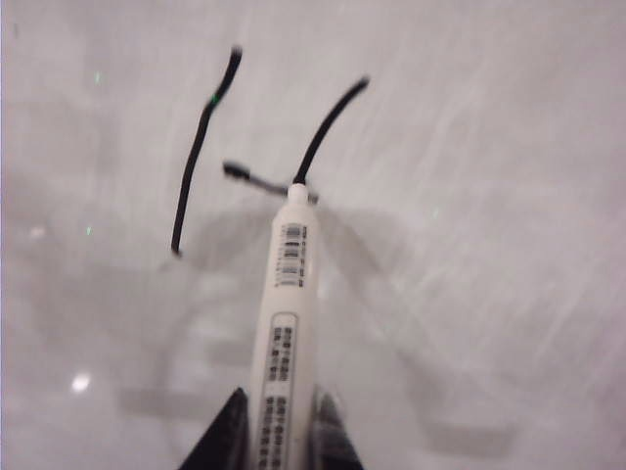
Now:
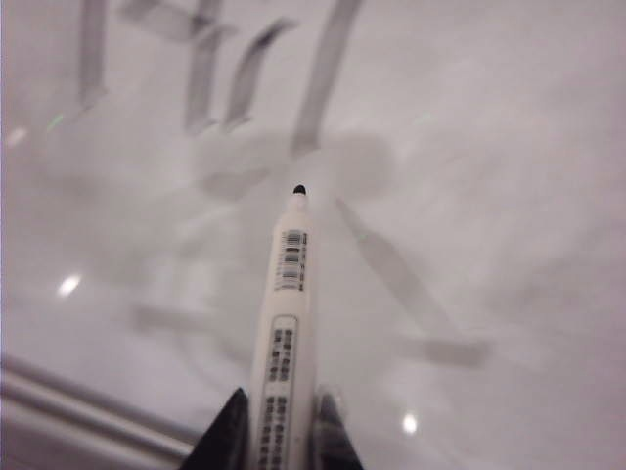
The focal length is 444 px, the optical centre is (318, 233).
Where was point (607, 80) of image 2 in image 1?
out of view
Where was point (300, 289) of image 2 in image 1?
moved
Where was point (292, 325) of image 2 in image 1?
moved
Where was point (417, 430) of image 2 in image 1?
out of view
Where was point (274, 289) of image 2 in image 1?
moved
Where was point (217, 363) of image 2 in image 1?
out of view
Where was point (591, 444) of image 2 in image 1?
out of view
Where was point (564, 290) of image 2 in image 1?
out of view
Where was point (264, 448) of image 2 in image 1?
on the gripper
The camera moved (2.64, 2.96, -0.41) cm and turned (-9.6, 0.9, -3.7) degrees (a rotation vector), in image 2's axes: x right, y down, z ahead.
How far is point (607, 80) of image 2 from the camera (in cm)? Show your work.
Match in image 1: out of view, so can't triangulate
Estimated depth: about 14.7 cm
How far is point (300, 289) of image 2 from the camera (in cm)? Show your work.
Match in image 1: it moved, so can't triangulate
Estimated depth: about 11.7 cm
